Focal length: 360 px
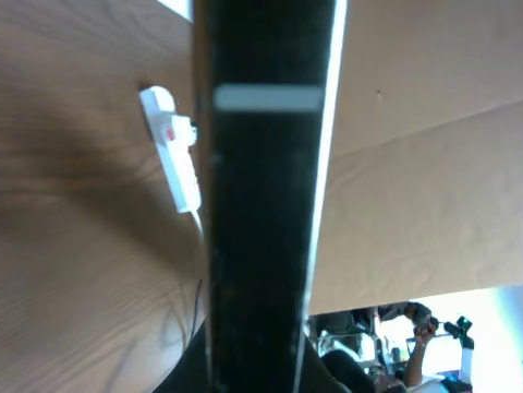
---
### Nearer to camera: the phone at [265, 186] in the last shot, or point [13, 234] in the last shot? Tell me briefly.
Looks like the phone at [265, 186] in the last shot.

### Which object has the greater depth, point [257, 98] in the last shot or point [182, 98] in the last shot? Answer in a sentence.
Point [182, 98] in the last shot is the farther one.

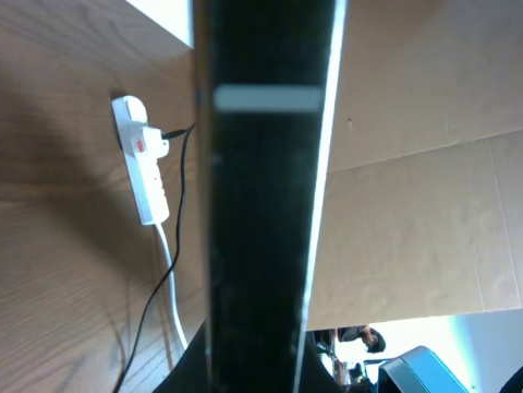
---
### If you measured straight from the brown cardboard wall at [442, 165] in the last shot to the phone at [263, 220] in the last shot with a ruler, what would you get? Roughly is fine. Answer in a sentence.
My estimate is 92 cm.

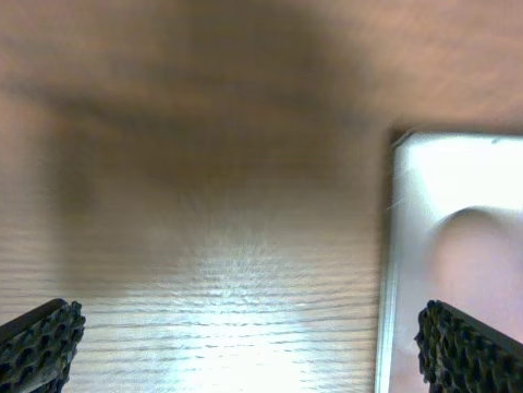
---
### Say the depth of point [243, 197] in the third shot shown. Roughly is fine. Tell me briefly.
Looks like 15 cm.

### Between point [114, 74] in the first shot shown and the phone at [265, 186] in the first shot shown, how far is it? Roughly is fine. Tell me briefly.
About 54 cm apart.

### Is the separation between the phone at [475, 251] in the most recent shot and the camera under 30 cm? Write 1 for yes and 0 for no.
1

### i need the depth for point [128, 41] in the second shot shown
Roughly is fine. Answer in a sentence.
It's about 63 cm away.

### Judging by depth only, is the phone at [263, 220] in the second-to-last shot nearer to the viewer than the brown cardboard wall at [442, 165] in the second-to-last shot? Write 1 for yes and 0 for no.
1

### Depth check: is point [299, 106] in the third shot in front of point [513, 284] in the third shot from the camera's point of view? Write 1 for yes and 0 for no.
1

